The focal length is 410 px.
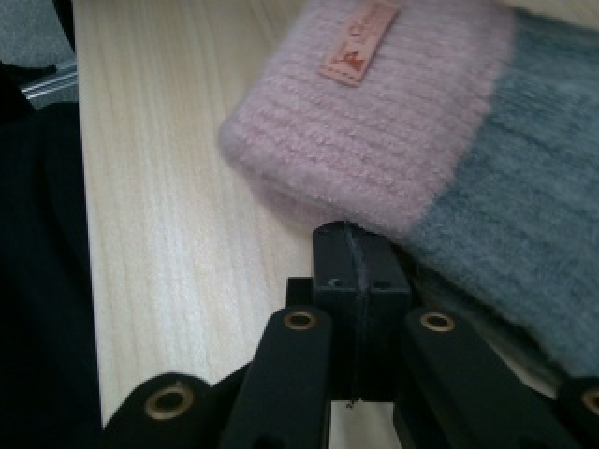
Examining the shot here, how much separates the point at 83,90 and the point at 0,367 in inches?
5.39

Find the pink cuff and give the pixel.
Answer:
[367, 120]

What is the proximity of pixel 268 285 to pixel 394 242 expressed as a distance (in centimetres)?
4.3

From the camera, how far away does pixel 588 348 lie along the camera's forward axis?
95 millimetres

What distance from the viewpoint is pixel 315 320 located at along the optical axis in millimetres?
69

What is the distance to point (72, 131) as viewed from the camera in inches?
9.42

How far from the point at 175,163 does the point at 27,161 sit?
141 mm

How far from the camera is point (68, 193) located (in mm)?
222

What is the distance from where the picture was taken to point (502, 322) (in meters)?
0.099

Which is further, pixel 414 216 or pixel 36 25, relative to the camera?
pixel 36 25

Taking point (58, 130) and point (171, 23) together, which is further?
point (58, 130)

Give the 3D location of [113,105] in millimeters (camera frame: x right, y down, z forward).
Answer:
(-73, -46, 159)

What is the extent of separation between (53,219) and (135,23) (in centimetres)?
11.3

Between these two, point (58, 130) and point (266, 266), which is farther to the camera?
point (58, 130)

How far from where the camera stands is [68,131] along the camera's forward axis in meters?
0.239

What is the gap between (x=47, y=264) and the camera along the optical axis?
0.691 feet

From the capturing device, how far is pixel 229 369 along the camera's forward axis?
0.114 metres

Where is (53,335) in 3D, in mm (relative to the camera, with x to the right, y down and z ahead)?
(-121, 55, 200)
